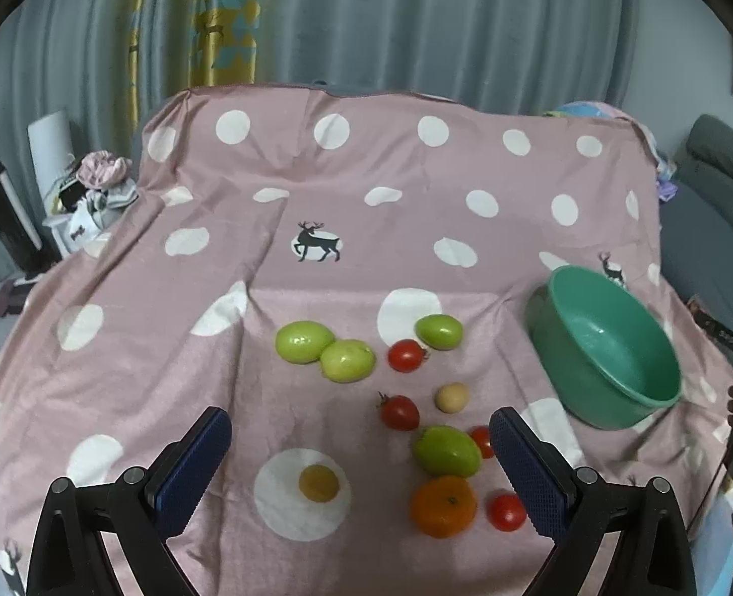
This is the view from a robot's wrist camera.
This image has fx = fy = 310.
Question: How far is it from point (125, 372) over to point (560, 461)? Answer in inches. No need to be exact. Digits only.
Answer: 13

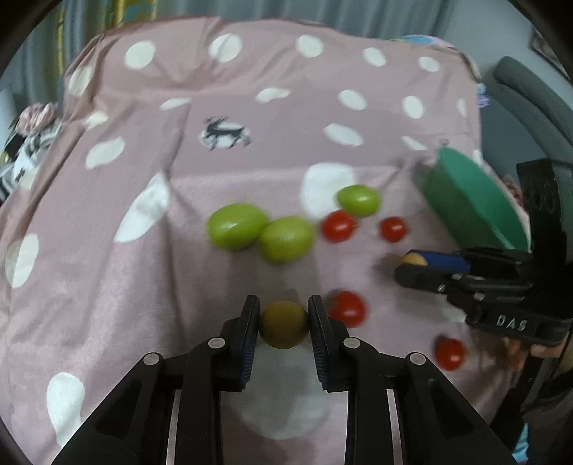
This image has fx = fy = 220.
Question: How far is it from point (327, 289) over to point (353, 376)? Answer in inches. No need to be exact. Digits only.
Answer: 4

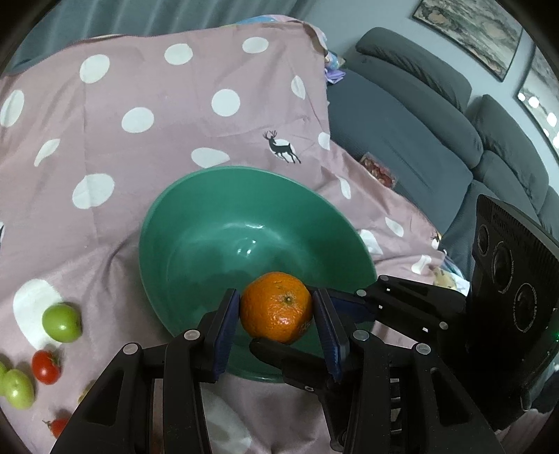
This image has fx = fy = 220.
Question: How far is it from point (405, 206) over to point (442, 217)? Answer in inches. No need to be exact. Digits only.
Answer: 7

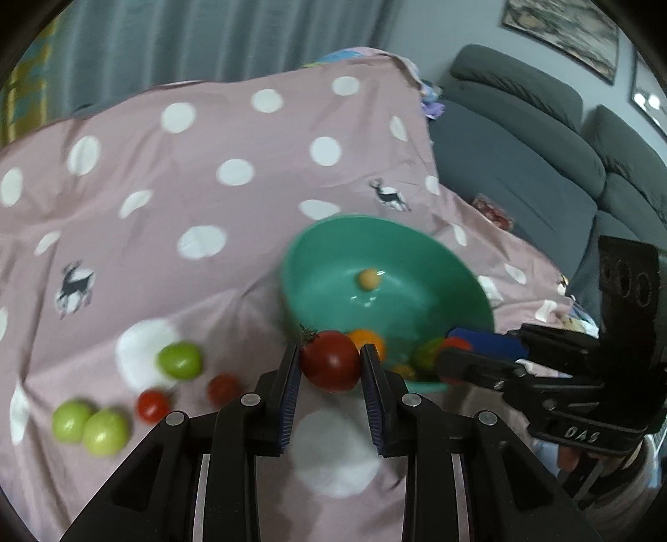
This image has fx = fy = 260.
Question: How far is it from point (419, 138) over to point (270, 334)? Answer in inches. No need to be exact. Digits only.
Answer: 24

